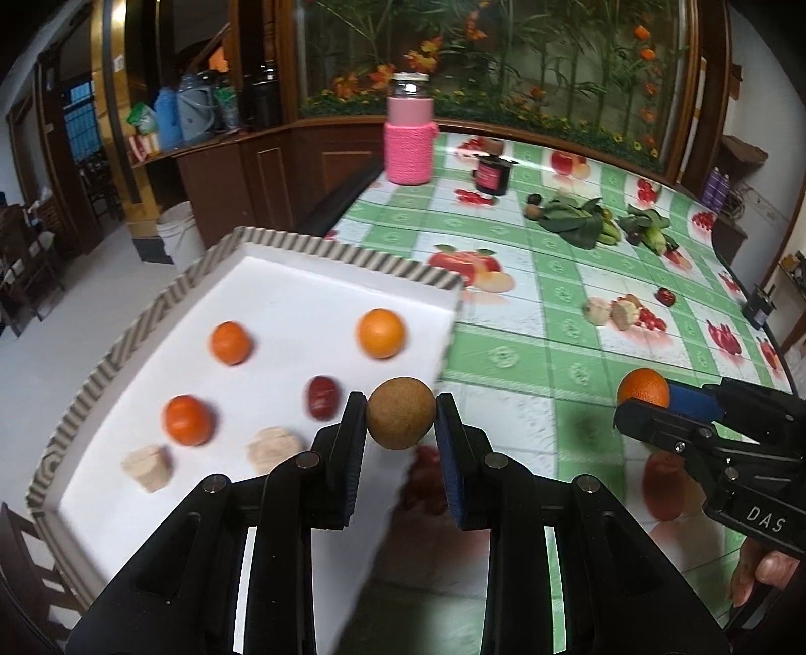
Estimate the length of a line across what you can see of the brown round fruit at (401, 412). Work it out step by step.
Real size ~ 2.7 cm
Endpoints: (401, 377), (401, 449)
Size in pixels = 449 - 377 = 72 px
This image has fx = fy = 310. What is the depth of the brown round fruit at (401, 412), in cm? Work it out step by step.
Distance from the camera = focal length * real size / size in pixels = 310 * 2.7 / 72 = 11.6 cm
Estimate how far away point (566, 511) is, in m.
0.062
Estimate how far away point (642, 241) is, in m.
0.399
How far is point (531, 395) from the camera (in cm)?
20.8
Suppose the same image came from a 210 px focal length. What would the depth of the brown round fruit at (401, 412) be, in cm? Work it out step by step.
Distance from the camera = focal length * real size / size in pixels = 210 * 2.7 / 72 = 7.9 cm
